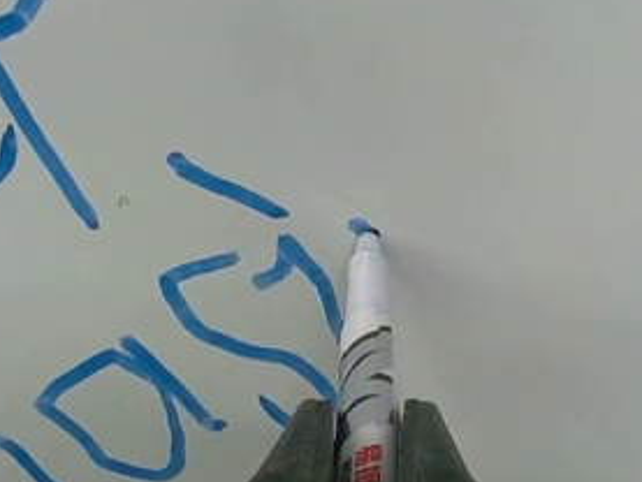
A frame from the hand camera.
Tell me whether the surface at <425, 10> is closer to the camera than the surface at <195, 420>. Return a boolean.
true

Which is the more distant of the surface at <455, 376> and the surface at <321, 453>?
the surface at <455, 376>

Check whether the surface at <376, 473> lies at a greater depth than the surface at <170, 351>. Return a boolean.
false

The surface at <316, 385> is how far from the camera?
approximately 19.9cm

